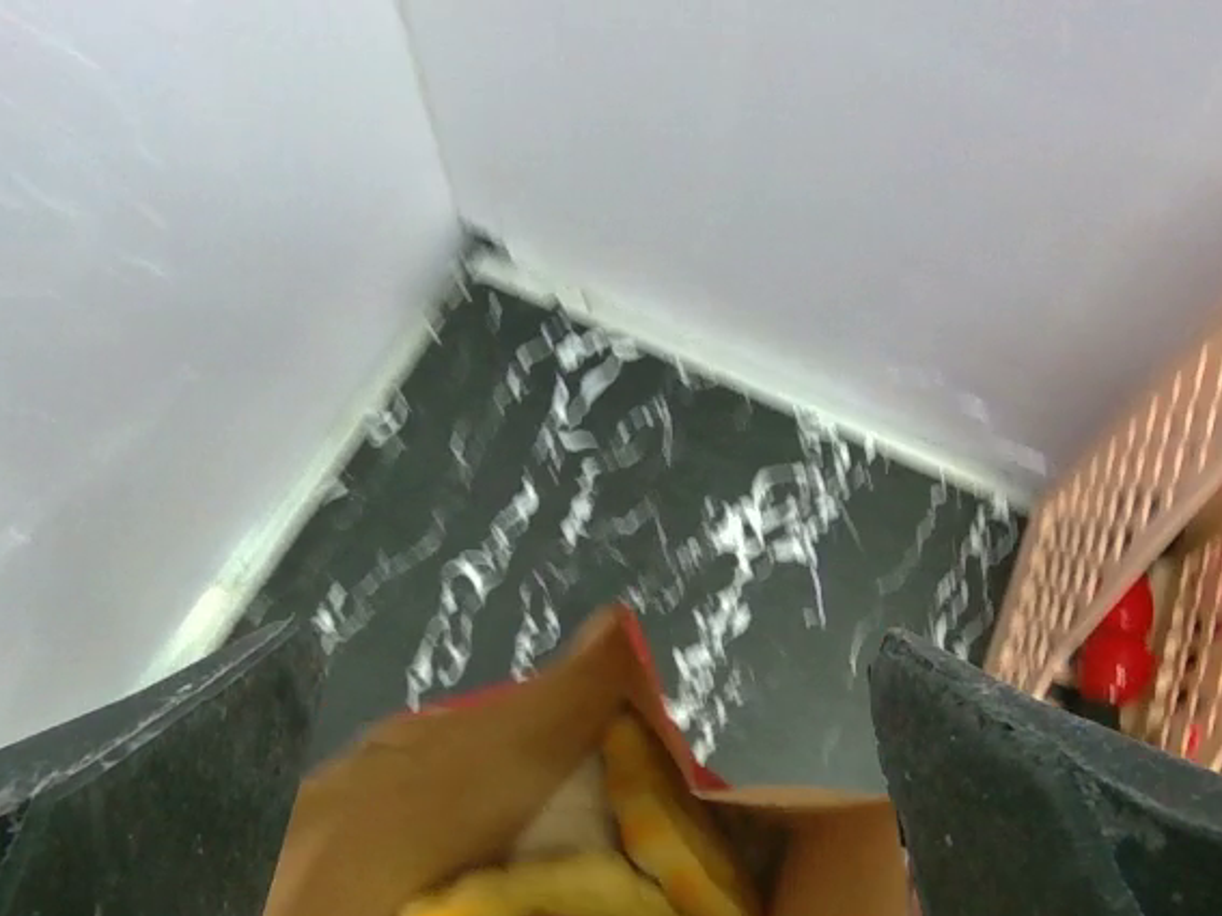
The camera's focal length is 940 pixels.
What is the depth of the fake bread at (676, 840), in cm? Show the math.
Physical size ≈ 4.0 cm
Endpoints: (641, 866), (709, 817)
Apparent size = √((709 − 641)² + (866 − 817)²) = 84 px
Depth = focal length × physical size ÷ apparent size = 940 × 4.0 ÷ 84 = 44.8 cm
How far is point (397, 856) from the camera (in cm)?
38.7
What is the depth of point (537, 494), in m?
0.574
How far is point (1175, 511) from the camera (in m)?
0.356
